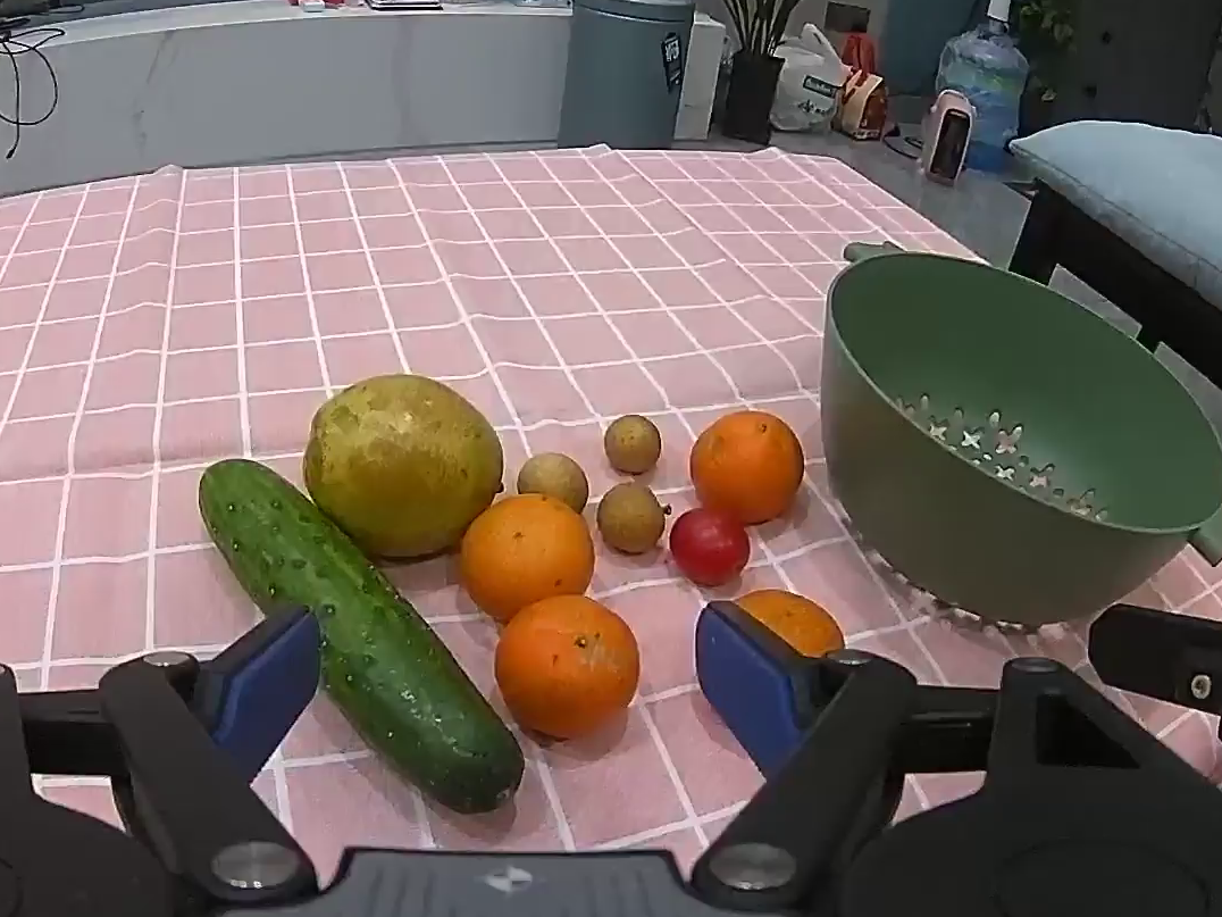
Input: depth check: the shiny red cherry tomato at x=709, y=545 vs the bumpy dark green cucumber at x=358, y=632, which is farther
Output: the shiny red cherry tomato
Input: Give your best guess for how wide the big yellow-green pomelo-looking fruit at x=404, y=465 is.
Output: 6.2 cm
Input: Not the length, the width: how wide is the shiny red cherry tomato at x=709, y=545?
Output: 3.1 cm
